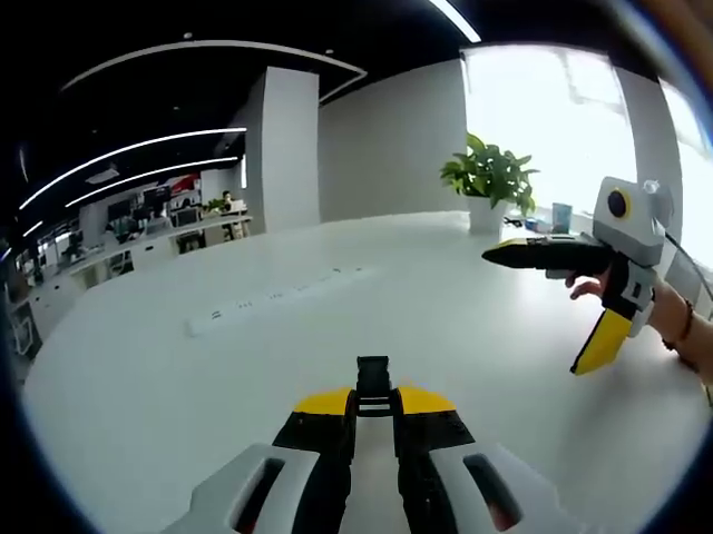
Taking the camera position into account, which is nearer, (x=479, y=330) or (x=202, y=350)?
(x=202, y=350)

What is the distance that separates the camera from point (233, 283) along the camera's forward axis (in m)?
0.325

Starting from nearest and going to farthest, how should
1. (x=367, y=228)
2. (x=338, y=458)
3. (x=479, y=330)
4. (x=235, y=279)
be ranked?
(x=338, y=458)
(x=479, y=330)
(x=235, y=279)
(x=367, y=228)

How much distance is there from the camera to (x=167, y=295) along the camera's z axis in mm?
278

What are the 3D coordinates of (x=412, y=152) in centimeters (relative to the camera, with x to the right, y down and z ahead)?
(48.8, -133.3, 221.3)

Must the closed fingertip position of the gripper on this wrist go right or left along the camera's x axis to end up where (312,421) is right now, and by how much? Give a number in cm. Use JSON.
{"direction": "left", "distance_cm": 1.7}

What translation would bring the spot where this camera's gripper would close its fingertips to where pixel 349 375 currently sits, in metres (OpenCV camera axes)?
(-0.010, 0.020, 0.036)

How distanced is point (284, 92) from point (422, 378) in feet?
8.888

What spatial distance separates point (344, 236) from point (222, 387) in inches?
21.63

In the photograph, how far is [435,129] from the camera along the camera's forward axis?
1.959 metres

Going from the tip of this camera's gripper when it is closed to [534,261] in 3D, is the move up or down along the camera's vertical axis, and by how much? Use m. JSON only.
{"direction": "up", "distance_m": 0.066}

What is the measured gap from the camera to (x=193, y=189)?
11.983 ft

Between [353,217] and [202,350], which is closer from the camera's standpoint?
[202,350]

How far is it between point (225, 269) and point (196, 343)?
0.243 meters

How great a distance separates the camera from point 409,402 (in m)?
0.088

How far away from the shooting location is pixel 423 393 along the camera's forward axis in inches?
3.68

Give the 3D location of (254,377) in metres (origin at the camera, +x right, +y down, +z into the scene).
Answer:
(-0.084, 0.074, 0.151)

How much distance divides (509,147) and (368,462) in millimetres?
2334

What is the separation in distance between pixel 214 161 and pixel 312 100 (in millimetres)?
3190

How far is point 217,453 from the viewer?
0.279 ft

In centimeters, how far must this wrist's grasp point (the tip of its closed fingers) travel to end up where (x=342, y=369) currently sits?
4.7

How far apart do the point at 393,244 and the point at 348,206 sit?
268.4cm

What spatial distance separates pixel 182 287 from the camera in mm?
308

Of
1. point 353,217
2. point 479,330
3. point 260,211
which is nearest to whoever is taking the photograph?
point 479,330

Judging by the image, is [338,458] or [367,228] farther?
[367,228]

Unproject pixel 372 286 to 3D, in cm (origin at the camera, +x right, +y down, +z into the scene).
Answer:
(0.8, 1.1, 31.5)

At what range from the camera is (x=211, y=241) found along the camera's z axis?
283.3 cm
